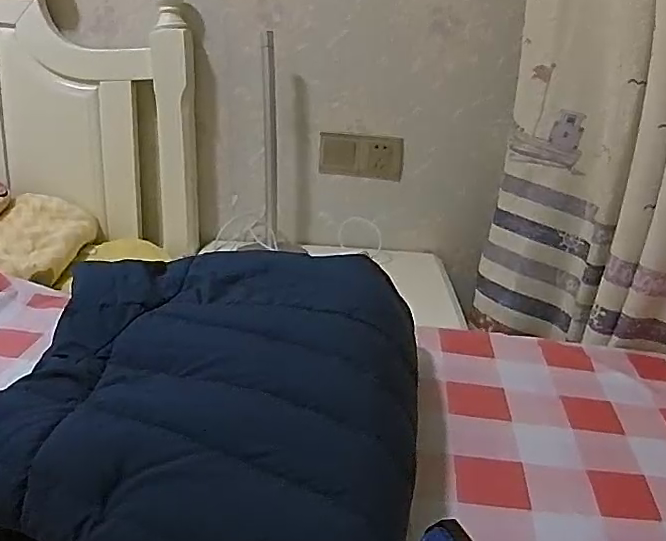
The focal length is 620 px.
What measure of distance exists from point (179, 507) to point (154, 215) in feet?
3.768

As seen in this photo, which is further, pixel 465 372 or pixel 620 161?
pixel 620 161

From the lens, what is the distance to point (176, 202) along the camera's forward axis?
127.8cm

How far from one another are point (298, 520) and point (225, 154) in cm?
112.0

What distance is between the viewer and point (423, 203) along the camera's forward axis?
1.314 metres

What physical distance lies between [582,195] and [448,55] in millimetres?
439

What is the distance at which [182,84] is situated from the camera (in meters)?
1.185

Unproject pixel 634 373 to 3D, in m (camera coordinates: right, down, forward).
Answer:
(0.329, 0.094, 0.601)

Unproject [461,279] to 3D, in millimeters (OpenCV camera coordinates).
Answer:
(289, 14, 1366)

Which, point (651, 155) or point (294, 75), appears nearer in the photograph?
point (651, 155)

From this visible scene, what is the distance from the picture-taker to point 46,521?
0.239 metres

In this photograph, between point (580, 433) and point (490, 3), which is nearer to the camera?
point (580, 433)

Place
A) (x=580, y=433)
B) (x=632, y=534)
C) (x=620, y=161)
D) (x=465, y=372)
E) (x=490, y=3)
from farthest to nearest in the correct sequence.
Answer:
(x=490, y=3) > (x=620, y=161) > (x=465, y=372) > (x=580, y=433) > (x=632, y=534)

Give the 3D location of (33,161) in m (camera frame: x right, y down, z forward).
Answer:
(-0.656, -0.264, 1.262)

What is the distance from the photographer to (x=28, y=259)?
1041mm

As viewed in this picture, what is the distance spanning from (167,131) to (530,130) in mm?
710

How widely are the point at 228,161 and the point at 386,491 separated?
109.2 centimetres

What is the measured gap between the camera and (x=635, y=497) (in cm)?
41.3

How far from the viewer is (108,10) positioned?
1186 mm

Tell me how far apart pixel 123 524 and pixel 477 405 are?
35.4 centimetres

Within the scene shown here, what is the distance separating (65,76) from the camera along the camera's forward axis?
1193 mm

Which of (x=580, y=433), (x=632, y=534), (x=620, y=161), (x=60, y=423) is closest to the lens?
(x=60, y=423)

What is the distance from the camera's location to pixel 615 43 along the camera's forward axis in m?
0.832
